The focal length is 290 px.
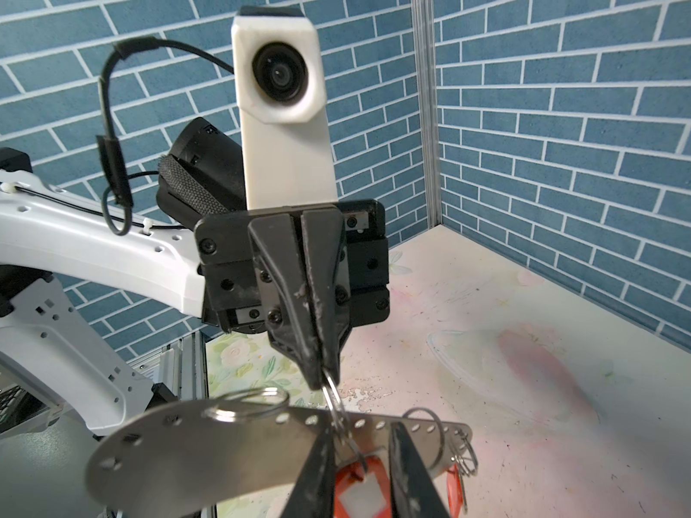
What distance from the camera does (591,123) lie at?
1.494 feet

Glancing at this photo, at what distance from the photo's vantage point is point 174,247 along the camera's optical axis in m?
0.24

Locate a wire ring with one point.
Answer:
(333, 404)

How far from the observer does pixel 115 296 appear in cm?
63.4

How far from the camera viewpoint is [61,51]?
47.7 cm

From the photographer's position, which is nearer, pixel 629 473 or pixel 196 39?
pixel 629 473

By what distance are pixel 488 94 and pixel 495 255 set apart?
0.33 meters

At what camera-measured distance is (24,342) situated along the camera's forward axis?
0.28m

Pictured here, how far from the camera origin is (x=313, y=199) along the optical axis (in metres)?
0.16

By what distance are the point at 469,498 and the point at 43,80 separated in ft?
2.71

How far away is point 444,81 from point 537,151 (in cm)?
28.0

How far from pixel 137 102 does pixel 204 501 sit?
2.048ft

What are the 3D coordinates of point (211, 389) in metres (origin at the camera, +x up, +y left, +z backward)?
(-0.245, 0.266, -0.585)

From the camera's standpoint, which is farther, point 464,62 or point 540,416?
point 464,62

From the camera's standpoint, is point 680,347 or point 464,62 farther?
point 464,62

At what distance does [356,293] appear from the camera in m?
0.17

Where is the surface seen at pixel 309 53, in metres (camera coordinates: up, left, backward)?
(0.072, 0.013, -0.113)

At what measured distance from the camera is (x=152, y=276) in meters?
0.23
